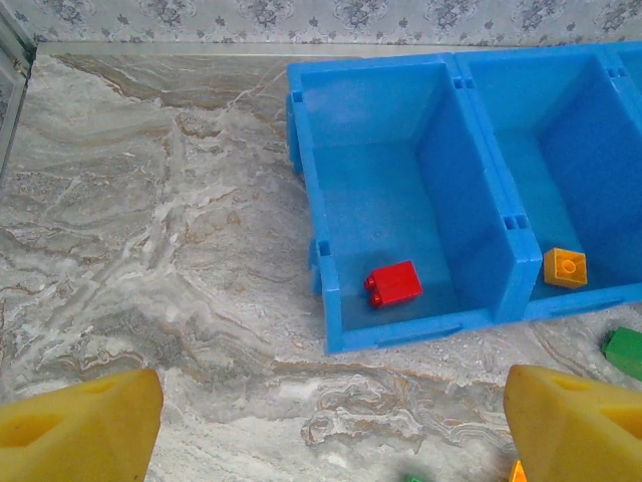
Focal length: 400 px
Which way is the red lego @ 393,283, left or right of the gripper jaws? right
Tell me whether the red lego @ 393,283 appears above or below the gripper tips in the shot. Above.
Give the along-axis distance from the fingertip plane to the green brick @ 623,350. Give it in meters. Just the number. 0.216
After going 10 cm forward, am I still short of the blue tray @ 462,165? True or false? True.
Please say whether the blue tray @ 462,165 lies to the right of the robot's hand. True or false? True.
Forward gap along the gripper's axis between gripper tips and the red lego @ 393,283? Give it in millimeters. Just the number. 234
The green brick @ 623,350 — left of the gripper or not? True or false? False.
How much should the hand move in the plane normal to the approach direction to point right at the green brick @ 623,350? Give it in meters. right by 0.272, down by 0.175
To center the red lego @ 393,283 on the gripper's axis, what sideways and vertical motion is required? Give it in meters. right by 0.057, down by 0.114
